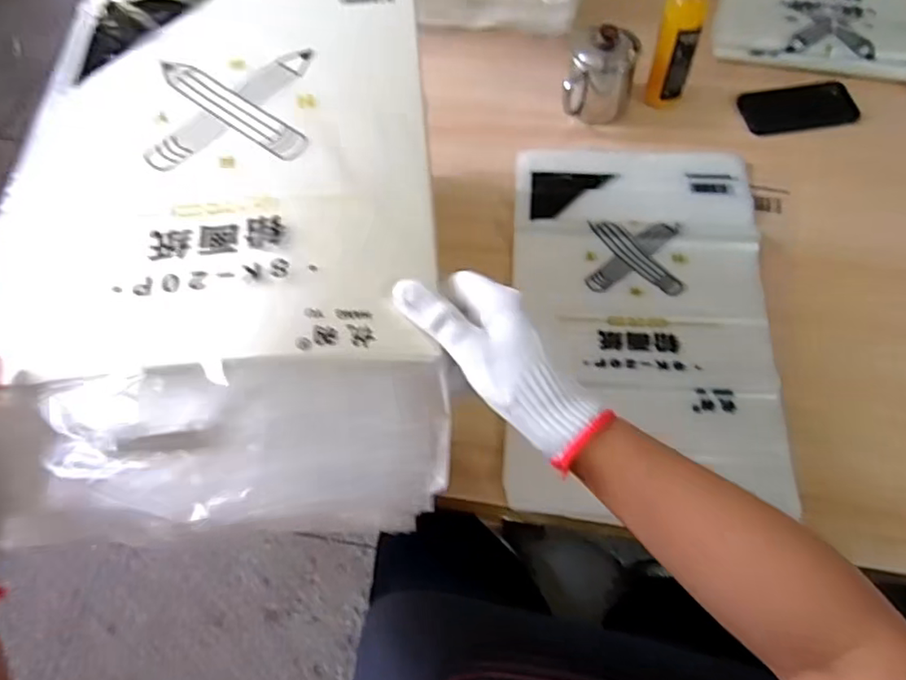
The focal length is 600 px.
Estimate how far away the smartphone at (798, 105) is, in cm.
83.5
